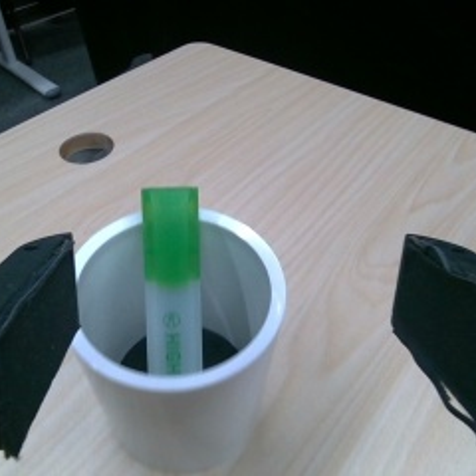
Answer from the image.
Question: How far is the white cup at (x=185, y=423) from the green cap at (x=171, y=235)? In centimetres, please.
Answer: 7.3 cm

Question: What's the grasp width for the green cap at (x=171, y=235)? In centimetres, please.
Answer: 2.3 cm

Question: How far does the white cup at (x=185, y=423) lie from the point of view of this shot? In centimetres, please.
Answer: 15.7 cm

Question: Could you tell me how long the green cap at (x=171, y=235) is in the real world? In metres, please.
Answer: 0.041 m

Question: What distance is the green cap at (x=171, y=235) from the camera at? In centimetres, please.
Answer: 17.8 cm

